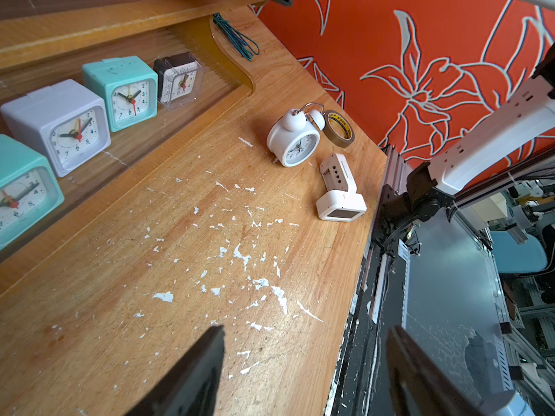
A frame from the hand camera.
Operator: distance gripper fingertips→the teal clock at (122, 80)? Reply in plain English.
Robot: The fingertips are 285 mm from the teal clock at (122, 80).
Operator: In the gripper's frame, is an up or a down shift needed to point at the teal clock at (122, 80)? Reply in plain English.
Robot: For pointing at the teal clock at (122, 80), the required vertical shift in the tool frame is up.
